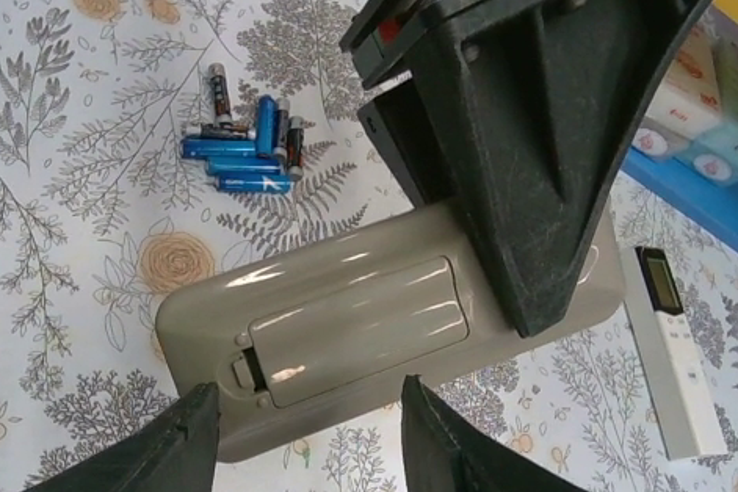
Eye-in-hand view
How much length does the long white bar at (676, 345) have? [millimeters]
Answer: ~150 millimeters.
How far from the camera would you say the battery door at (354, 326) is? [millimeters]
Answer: ~158 millimeters.
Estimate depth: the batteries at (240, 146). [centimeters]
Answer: ~35.3 centimeters.
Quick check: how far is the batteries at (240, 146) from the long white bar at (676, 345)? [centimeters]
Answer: ~31.9 centimeters.
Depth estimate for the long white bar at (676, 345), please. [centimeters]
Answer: ~41.7 centimeters.
